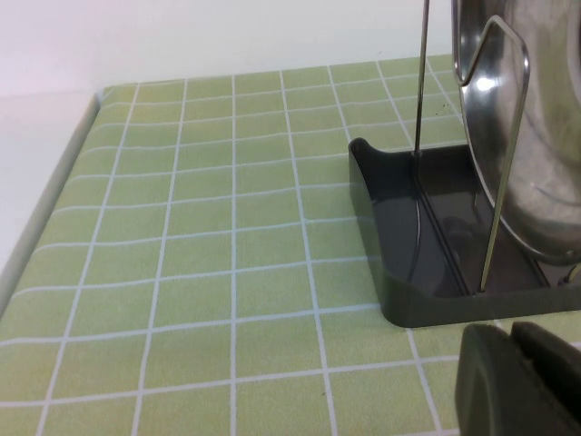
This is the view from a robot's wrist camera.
As the crow flies, the spot at column 433, row 418 to the rack seen at column 413, row 263 is 0.112 m.
Of the rack seen at column 413, row 263 and the spot at column 553, row 372, the one with the larger depth is the rack seen at column 413, row 263.
The spot at column 78, row 342 and the spot at column 567, row 306 sit about 0.287 m from each other.
In the comparison between the spot at column 567, row 306 and the spot at column 222, row 182, the closer to the camera is the spot at column 567, row 306.
The additional distance from the camera to the spot at column 202, row 107, beyond the spot at column 433, row 418, is 0.282 m.
In camera coordinates, the spot at column 491, row 65 has a depth of 0.372 m.
